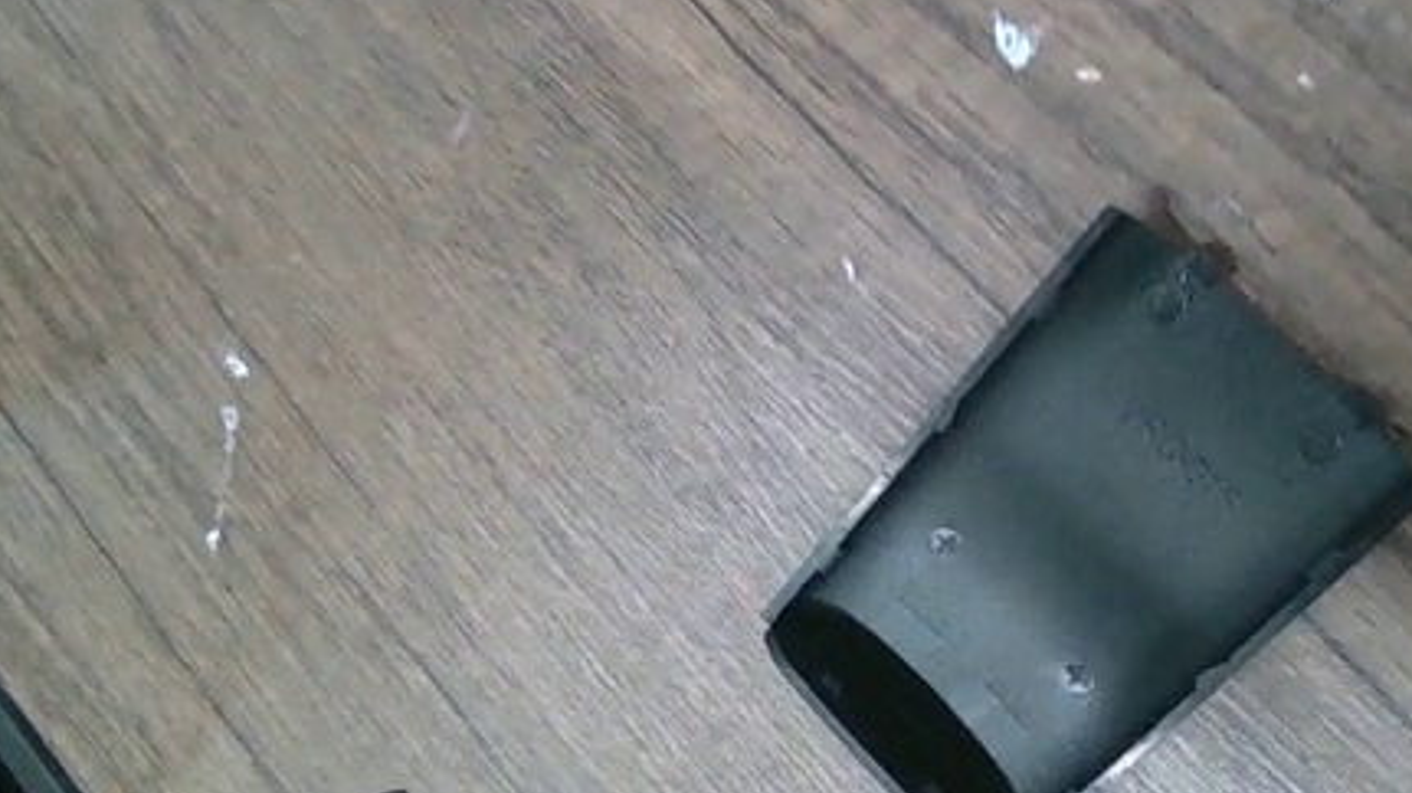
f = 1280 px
How wide does the hand have to open to take the matte black cover seen at [1144, 483]? Report lengths in centimeters. 4.0
